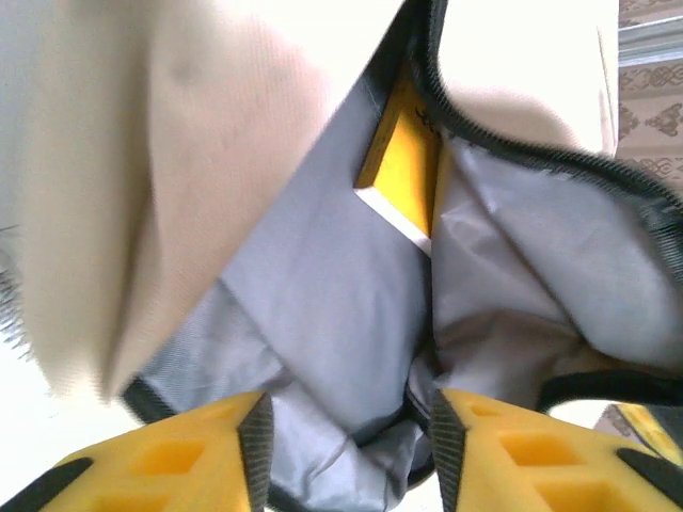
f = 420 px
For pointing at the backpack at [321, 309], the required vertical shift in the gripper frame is down.
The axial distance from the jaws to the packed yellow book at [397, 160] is 136 mm.
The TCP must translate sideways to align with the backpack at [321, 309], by 13 mm left.
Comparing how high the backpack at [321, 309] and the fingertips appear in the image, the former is higher.
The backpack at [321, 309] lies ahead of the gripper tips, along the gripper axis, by 95 mm.
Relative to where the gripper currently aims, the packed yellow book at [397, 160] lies 23 mm right and 25 mm up.
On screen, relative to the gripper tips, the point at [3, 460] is lower.
